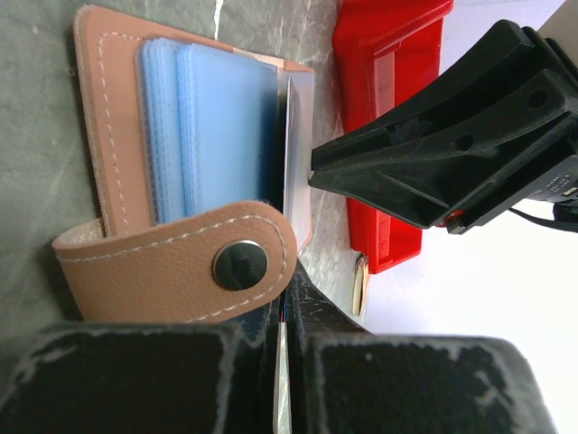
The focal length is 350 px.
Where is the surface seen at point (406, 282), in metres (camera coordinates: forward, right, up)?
(0.703, 0.236, -0.126)

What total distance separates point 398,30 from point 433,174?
10.6 cm

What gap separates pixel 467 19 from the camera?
2.239ft

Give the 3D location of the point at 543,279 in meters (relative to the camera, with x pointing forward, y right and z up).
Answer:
(0.622, 0.453, -0.107)

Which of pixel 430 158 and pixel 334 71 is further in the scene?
pixel 334 71

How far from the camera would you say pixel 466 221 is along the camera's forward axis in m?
0.204

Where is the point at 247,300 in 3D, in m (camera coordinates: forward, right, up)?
(0.077, -0.009, -0.018)

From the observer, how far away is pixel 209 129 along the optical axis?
0.097m

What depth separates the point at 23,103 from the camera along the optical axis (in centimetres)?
6.2

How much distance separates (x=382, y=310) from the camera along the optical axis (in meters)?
0.718

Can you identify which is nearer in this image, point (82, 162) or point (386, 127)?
point (82, 162)

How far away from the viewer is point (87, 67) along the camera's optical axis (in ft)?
0.230

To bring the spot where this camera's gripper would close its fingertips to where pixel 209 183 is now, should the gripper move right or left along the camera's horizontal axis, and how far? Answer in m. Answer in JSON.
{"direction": "left", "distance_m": 0.023}

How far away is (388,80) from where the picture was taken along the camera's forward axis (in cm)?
26.0

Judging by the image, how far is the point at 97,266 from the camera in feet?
0.216

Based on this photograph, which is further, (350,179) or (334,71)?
(334,71)

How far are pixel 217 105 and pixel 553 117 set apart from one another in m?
0.136

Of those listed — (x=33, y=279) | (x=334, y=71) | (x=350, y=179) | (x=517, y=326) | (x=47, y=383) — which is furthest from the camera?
(x=517, y=326)

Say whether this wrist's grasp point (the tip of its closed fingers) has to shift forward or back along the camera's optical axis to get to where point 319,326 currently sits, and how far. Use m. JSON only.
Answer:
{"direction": "back", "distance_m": 0.072}

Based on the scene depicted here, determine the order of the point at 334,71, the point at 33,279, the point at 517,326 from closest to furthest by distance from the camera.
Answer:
the point at 33,279 → the point at 334,71 → the point at 517,326

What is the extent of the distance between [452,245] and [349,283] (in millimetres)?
345

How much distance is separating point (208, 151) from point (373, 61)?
18.6 cm

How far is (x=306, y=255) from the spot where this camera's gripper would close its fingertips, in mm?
93

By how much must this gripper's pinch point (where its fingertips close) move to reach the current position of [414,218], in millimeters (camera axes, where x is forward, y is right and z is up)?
(62, 75, 19)

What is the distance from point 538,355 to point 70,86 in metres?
0.784

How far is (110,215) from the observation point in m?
0.078

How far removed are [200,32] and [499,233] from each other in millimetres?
687
